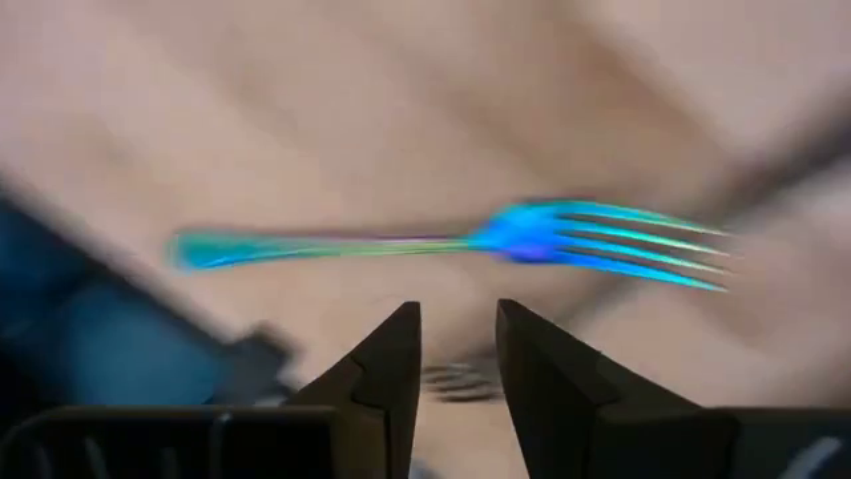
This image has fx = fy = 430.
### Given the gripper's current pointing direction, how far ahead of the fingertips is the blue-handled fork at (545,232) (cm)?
Roughly 4.2 centimetres

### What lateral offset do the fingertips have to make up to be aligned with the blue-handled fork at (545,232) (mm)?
Right: 31 millimetres

